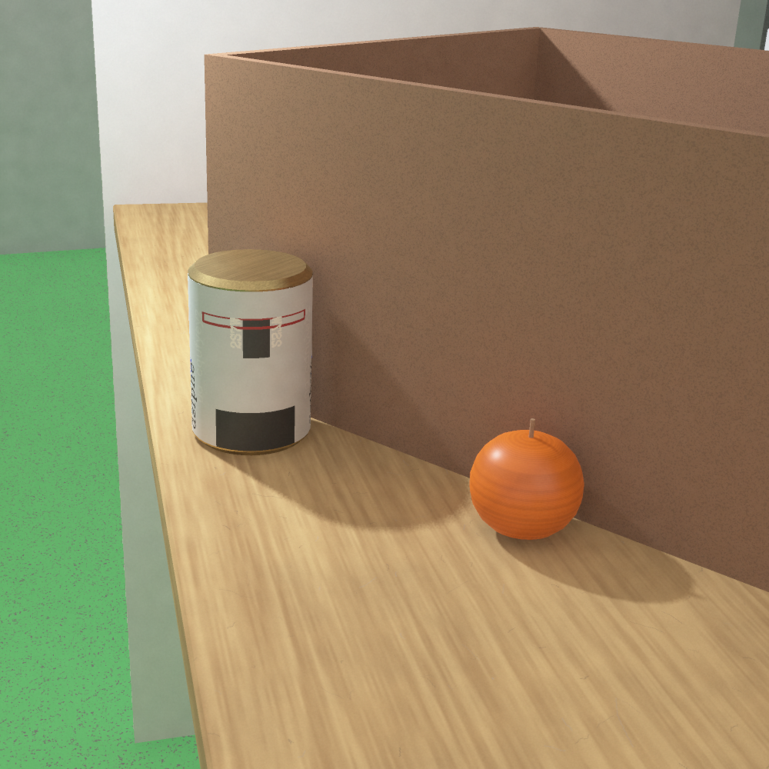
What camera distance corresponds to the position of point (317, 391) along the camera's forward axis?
0.716 metres

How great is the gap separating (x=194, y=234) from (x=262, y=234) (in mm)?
438

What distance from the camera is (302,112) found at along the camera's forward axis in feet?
2.156

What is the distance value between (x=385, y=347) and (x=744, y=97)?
16.18 inches

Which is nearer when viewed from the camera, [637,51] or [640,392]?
[640,392]

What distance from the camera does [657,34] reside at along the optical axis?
1.315 metres

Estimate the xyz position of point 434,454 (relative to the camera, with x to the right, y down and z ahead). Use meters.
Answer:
(0.030, 0.042, 0.668)

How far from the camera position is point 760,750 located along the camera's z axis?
447 mm

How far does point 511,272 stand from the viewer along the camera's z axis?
59.7 cm

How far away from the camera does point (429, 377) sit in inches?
25.73

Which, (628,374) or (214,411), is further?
(214,411)

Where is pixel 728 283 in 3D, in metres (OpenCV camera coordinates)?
(0.162, -0.048, 0.523)

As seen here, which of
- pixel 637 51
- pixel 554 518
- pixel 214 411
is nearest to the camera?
pixel 554 518

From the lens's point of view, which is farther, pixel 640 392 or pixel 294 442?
pixel 294 442

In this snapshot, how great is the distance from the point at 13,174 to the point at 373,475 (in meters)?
3.172

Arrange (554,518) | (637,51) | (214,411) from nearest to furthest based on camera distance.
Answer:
(554,518), (214,411), (637,51)

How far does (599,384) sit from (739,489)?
3.46 inches

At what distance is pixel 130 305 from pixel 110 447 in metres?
1.475

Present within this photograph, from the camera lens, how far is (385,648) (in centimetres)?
49.9

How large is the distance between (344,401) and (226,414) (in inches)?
3.23

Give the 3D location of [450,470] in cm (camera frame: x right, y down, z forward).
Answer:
(3.9, 5.1, 66.4)

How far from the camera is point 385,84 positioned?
0.614 meters

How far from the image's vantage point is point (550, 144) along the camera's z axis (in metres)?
0.561
